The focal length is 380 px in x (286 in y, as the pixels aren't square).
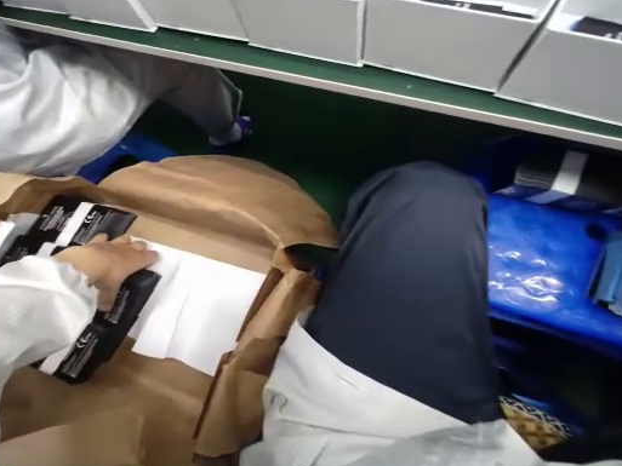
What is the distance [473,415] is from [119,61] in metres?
0.73

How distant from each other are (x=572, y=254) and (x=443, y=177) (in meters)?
0.22

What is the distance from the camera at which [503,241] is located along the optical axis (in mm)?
466

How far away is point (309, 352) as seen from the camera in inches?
15.81

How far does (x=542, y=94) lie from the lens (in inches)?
11.11

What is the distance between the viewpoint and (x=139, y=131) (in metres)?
0.94

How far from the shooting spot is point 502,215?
1.547ft

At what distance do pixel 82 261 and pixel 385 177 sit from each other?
0.32 meters

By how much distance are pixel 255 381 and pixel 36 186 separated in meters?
0.43

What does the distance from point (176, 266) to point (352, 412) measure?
0.33 m

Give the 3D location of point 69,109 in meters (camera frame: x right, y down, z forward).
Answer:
(-0.340, -0.227, 0.479)

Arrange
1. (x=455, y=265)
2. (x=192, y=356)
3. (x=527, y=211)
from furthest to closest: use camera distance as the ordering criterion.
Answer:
(x=192, y=356) > (x=527, y=211) > (x=455, y=265)

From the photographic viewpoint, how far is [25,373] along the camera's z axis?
0.51 m

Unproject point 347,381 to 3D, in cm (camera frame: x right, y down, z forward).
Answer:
(2.9, 16.4, 36.8)

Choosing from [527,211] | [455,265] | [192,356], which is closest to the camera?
[455,265]

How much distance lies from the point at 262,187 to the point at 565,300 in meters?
0.39

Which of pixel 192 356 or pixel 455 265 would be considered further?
pixel 192 356

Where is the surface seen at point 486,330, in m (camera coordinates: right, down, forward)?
(0.160, 0.113, 0.386)

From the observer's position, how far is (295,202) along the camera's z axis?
0.56 meters

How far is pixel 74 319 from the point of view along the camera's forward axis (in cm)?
35.2

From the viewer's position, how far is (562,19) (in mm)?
287
